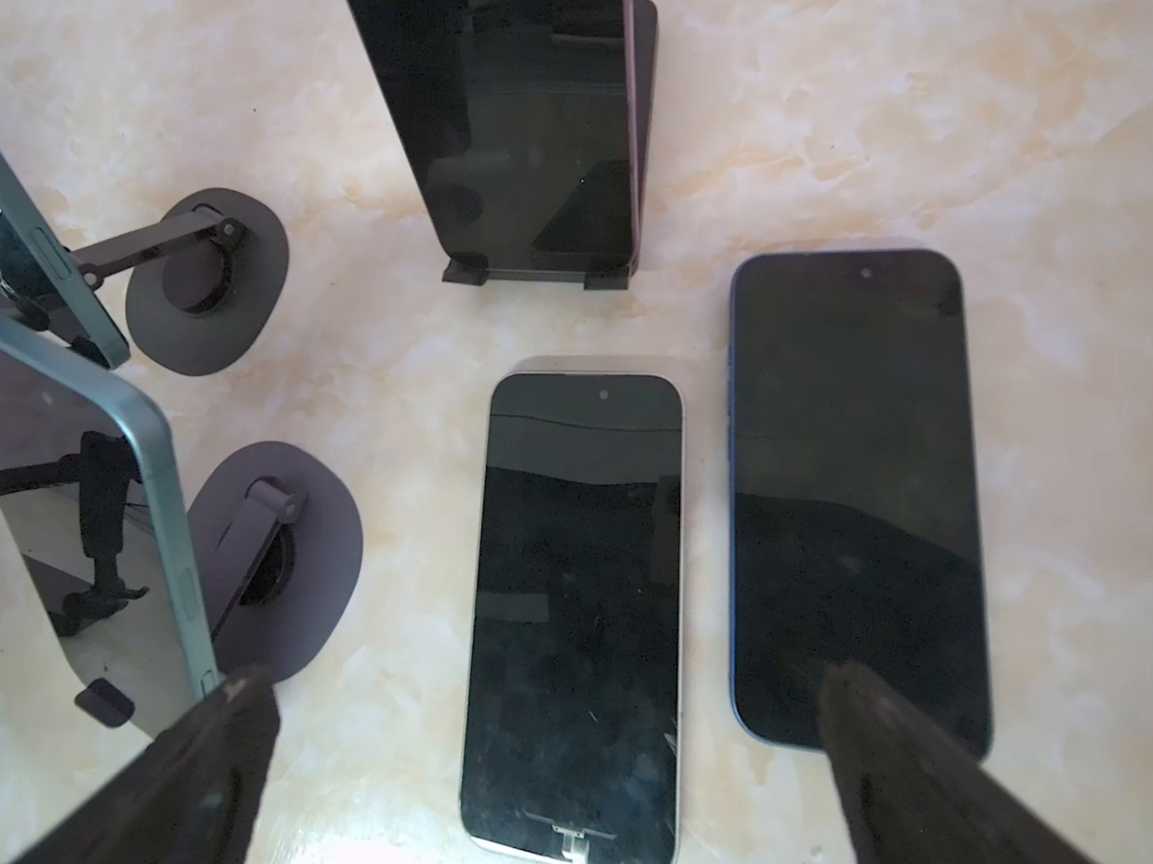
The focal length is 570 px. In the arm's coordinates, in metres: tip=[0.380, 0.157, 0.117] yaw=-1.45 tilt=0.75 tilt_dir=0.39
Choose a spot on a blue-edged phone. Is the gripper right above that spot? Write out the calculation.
Blue-edged phone: at (70, 434)
Spot straight below the gripper: (610, 617)
Gap right in the picture ≈ -0.107 m
Gap up in the picture ≈ 0.046 m
Picture right, in the arm's axes = (cos(yaw), sin(yaw)) = (cos(-1.45), sin(-1.45)) = (0.121, -0.993)
Picture up, in the arm's axes = (-sin(yaw), cos(yaw)) = (0.993, 0.121)
Move = gap right * picture right + gap up * picture up = -0.107 * (0.121, -0.993) + 0.046 * (0.993, 0.121) = (0.033, 0.112) m
Goal = tip + move = (0.380, 0.157) + (0.033, 0.112) = (0.413, 0.269) m
Distance to move = sqrt(0.033^2 + 0.112^2) = 0.117 m
Lined up (within 0.02 m)? 0.117 >= 0.02, so no
